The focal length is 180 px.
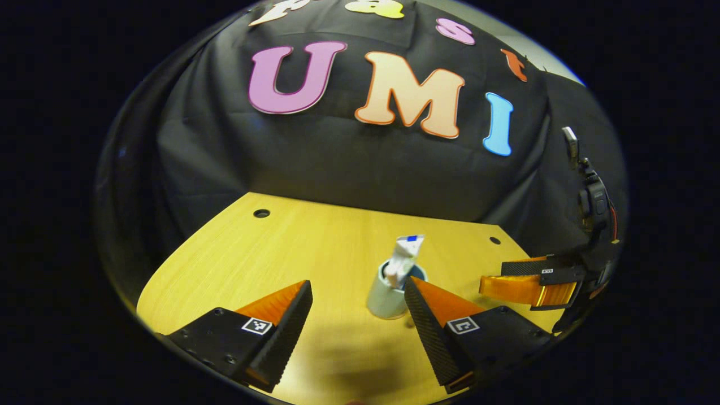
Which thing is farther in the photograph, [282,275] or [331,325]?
[282,275]

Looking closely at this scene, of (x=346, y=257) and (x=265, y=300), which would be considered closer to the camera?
(x=265, y=300)

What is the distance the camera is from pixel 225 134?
494mm

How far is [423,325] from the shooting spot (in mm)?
83

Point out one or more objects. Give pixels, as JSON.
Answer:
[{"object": "tube", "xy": [404, 258]}, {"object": "cup", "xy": [386, 297]}]

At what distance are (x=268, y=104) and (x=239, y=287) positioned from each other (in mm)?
592

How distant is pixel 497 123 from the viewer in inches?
19.33

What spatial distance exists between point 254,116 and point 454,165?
0.742 metres

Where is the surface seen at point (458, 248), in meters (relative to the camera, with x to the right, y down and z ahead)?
(0.333, 0.174, 0.528)

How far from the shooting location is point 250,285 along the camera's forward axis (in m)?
0.283

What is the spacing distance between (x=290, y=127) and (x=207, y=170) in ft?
1.342

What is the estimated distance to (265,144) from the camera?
0.539m

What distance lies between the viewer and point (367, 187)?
0.649 m

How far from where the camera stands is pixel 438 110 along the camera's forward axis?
0.488 metres

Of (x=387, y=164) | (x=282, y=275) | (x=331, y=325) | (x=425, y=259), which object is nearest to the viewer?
(x=331, y=325)

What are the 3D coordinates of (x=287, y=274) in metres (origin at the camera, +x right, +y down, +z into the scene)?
(-0.158, 0.176, 0.342)

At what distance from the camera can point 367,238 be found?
52.2 centimetres

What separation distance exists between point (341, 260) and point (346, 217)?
8.79 inches
